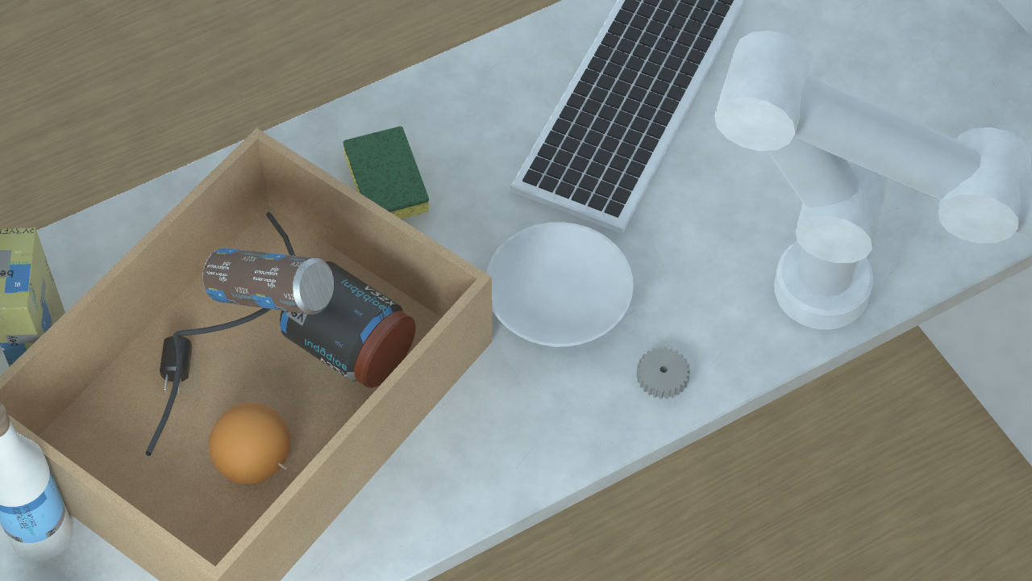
dist the gear at (663, 373) to the box at (25, 292) ... 2.0 feet
distance camera to the surface at (316, 447) ... 6.4 feet
the keyboard at (624, 107) distance from lens ... 7.1 feet
